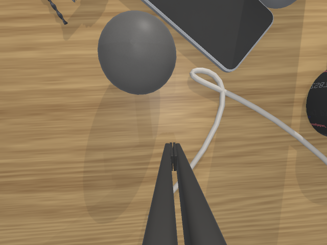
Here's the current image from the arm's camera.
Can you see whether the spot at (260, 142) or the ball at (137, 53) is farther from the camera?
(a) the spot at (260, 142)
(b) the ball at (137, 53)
a
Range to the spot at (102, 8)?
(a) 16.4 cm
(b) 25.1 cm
a
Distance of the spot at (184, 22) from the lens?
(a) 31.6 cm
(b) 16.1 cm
b
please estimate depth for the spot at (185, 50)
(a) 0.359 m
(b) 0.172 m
b
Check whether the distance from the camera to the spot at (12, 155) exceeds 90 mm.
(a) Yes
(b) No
a
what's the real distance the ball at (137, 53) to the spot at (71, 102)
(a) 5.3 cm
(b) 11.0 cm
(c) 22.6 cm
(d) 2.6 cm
b
